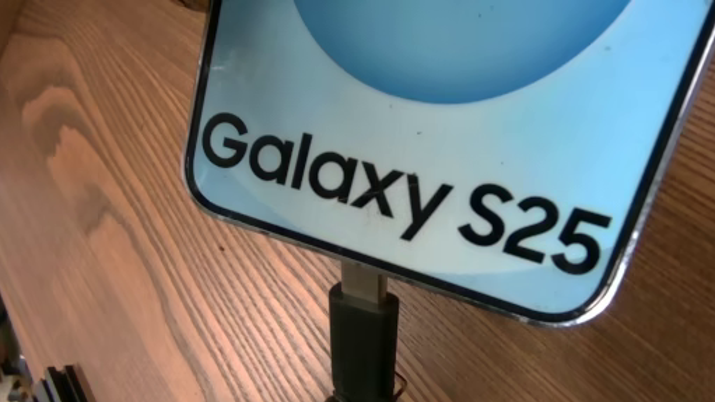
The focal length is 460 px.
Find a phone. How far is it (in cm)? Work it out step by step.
Position in the image: (433, 135)
Opposite edges: (185, 163), (666, 163)
Size in the image = 666 - 185 = 481 px
True size ~ 7.2 cm
Depth = focal length * true size / size in the image = 460 * 7.2 / 481 = 6.9 cm
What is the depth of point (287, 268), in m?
0.265
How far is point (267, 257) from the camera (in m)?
0.274
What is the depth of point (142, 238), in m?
0.343
